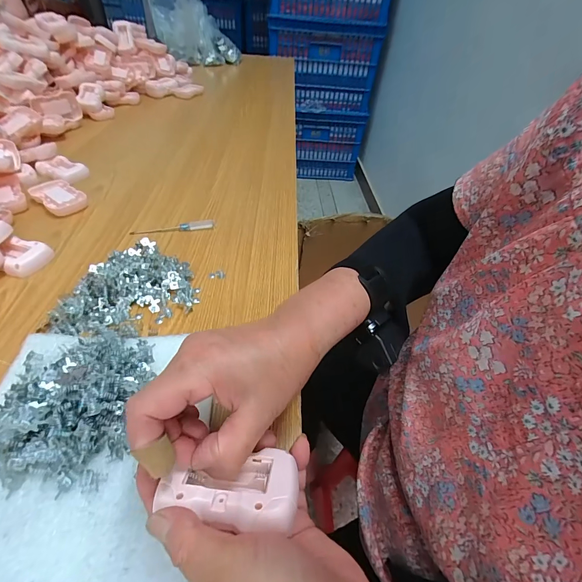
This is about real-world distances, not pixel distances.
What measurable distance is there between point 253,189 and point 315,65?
4.761 feet

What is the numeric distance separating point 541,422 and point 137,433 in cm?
22.8

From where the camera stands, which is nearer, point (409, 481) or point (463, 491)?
point (463, 491)

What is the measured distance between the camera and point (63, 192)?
1.691 feet

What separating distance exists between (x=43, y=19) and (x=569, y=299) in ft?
3.914

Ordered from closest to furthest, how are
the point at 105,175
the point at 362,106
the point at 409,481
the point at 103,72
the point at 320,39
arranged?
1. the point at 409,481
2. the point at 105,175
3. the point at 103,72
4. the point at 320,39
5. the point at 362,106

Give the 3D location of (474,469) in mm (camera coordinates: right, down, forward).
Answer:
(126, 123, 222)

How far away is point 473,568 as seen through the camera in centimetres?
20.3

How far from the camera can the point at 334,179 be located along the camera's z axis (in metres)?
2.284

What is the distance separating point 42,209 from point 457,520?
0.644m

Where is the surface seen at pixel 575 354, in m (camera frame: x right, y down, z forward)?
(0.155, 0.034, 0.175)

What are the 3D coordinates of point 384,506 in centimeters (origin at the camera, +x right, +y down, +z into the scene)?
(8.7, 20.1, 30.1)

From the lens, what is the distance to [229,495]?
19.4 cm

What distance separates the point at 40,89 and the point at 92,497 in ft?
2.781

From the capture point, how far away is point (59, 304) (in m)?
0.355

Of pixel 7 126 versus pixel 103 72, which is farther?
pixel 103 72

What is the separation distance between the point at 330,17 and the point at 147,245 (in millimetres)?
1673

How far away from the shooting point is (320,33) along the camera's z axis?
5.046ft

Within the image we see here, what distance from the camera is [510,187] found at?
22.9cm

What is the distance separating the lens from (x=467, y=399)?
0.773 ft

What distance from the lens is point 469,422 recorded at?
0.236 metres

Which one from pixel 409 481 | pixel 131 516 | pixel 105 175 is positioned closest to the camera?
pixel 131 516
